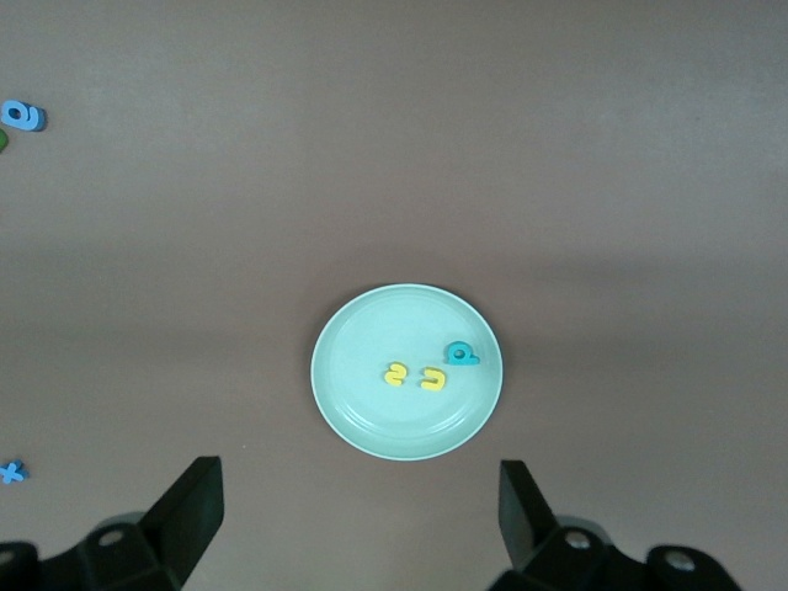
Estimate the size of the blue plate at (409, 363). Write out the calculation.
Actual span ≈ 19.7 cm
Opposite edges: (312, 372), (501, 372)
Span in the image = 501 − 312 = 189 px
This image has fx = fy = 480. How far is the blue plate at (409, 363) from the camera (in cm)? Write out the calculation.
Distance from the camera = focal length × actual span / span in the image = 480 × 19.7 / 189 = 50.0 cm
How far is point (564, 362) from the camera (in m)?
0.512
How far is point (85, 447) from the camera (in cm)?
54.2
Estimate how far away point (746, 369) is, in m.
0.514
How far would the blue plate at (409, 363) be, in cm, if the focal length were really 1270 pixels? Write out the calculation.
Distance from the camera = focal length × actual span / span in the image = 1270 × 19.7 / 189 = 132.4 cm
